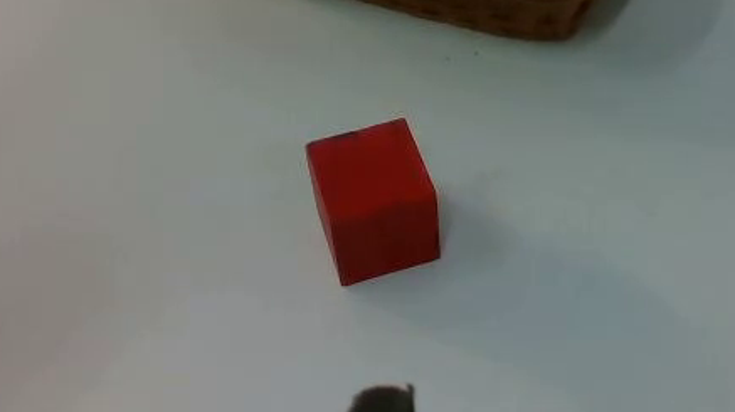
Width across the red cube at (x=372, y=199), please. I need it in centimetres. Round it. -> 5
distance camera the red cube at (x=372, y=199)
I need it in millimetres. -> 440
